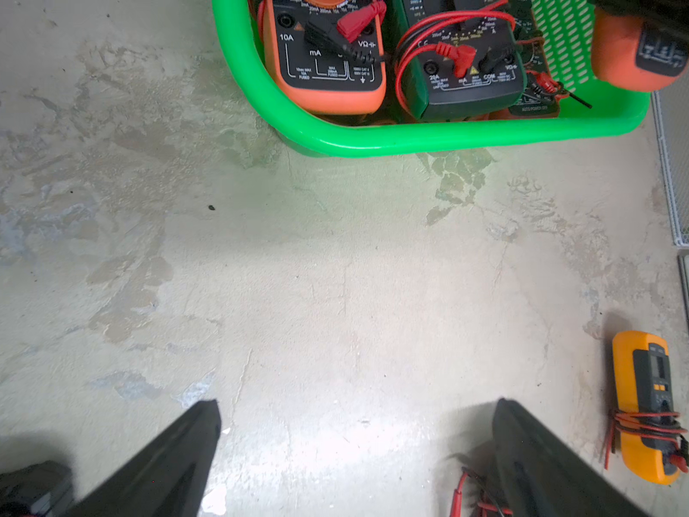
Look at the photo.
The depth of pixel column 446, row 303 is 271 mm.
The range from the camera to pixel column 659, row 287 is 374 mm.
From where the picture was taken, pixel column 274, row 328 is about 225 mm away.
Comparing pixel column 541, row 417 with pixel column 179, row 46, the nearer to the camera is pixel column 179, row 46.
